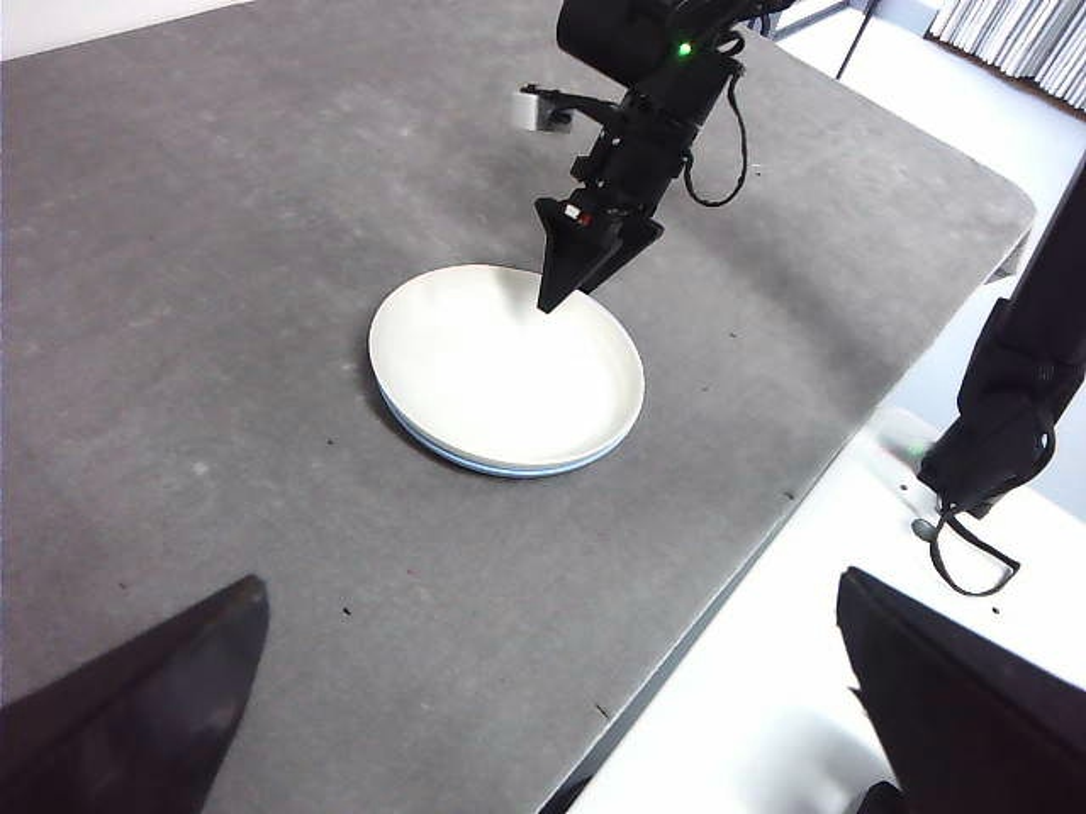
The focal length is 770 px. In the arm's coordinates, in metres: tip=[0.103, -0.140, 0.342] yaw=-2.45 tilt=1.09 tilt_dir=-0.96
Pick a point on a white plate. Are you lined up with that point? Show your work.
White plate: at (515, 389)
Spot straight below the gripper: below the image
Gap right in the image ≈ 0.016 m
Gap up in the image ≈ 0.330 m
Image right, in the arm's axes = (cos(yaw), sin(yaw)) = (cos(-2.45), sin(-2.45)) = (-0.770, -0.638)
Image up, in the arm's axes = (-sin(yaw), cos(yaw)) = (0.638, -0.770)
Move = gap right × image right + gap up × image up = 0.016 × (-0.770, -0.638) + 0.330 × (0.638, -0.770) = (0.198, -0.264) m
New position = tip + move = (0.103, -0.140) + (0.198, -0.264) = (0.301, -0.404) m
Distance to move = √(0.198² + (-0.264)²) = 0.330 m
Lined up (within 0.02 m)? 0.330 ≥ 0.02, so no
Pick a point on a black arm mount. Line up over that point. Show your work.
Black arm mount: at (669, 50)
Spot straight below the gripper: below the image
Gap right in the image ≈ 0.086 m
Gap up in the image ≈ 0.424 m
Image right, in the arm's axes = (cos(yaw), sin(yaw)) = (cos(-2.45), sin(-2.45)) = (-0.770, -0.638)
Image up, in the arm's axes = (-sin(yaw), cos(yaw)) = (0.638, -0.770)
Move = gap right × image right + gap up × image up = 0.086 × (-0.770, -0.638) + 0.424 × (0.638, -0.770) = (0.204, -0.381) m
New position = tip + move = (0.103, -0.140) + (0.204, -0.381) = (0.307, -0.521) m
Distance to move = √(0.204² + (-0.381)²) = 0.432 m
Lined up before the move (within 0.02 m)? 0.432 ≥ 0.02, so no
